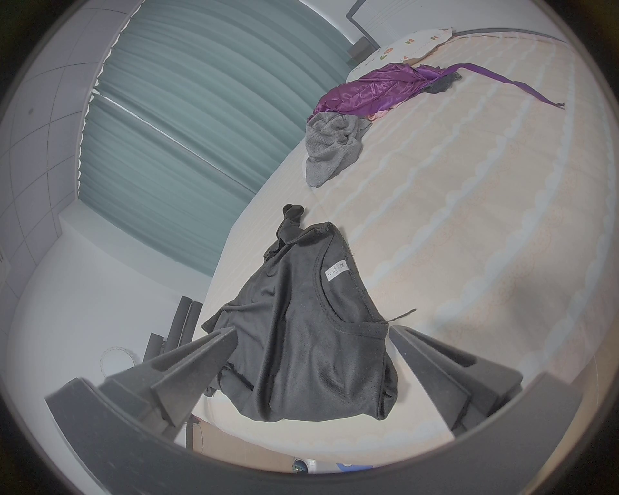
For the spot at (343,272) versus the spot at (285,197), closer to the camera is the spot at (343,272).
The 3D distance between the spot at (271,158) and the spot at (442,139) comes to 61.0 in.
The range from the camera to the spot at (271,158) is 57.2 in.
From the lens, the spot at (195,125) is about 43.8 in away.
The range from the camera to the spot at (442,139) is 7.0 in.
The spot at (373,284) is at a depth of 7.0 in.
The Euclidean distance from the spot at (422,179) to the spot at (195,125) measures 71.4 in.
